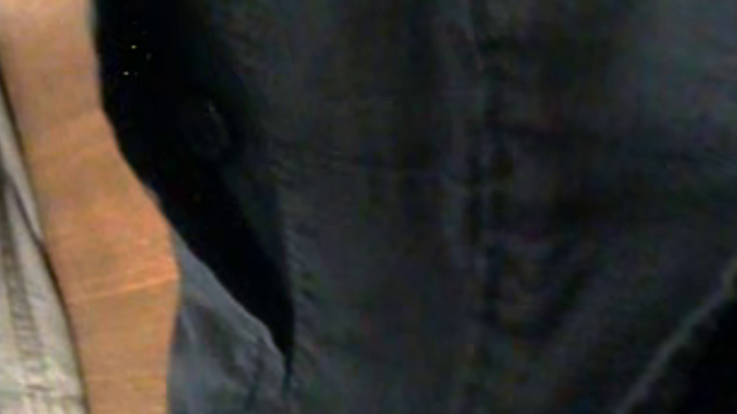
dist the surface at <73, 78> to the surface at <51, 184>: 55 millimeters
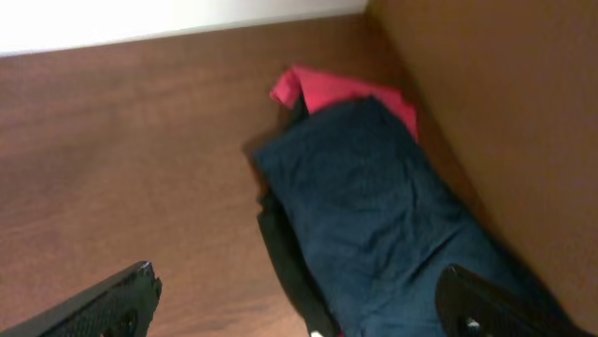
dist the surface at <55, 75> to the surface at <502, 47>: 584 millimeters
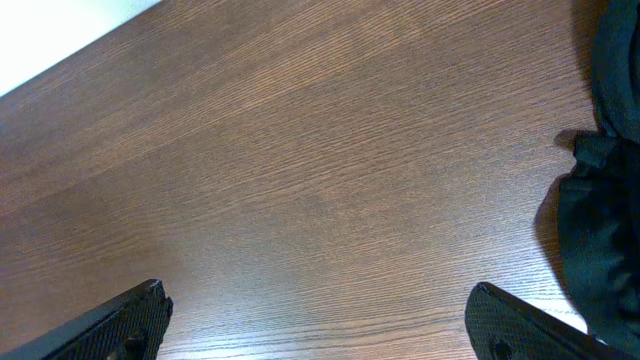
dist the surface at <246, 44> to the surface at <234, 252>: 227 millimeters
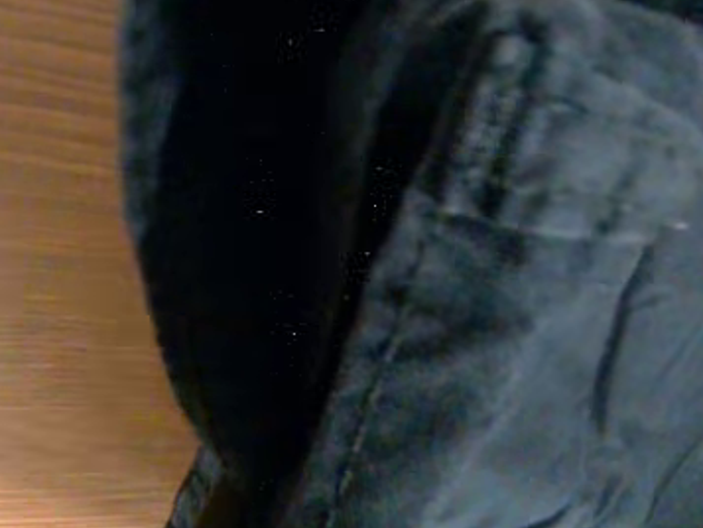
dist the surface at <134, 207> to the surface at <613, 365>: 189 millimeters
